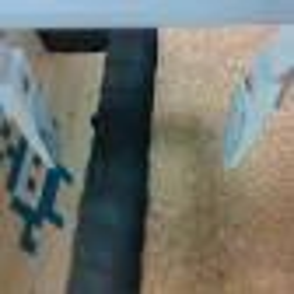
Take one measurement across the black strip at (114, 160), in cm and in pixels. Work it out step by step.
True span: about 2.4 cm
Edge pixels: (92, 159), (144, 163)
Span in pixels = sqrt((144 - 92)^2 + (163 - 159)^2) = 52 px
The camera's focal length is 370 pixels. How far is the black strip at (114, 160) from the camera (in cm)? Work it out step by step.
Distance from the camera = focal length * true span / span in pixels = 370 * 2.4 / 52 = 17.1 cm
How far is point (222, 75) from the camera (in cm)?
36.9
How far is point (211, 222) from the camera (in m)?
0.298
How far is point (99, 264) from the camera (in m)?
0.145
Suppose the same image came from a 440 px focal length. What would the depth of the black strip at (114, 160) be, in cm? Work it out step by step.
Distance from the camera = focal length * true span / span in pixels = 440 * 2.4 / 52 = 20.3 cm
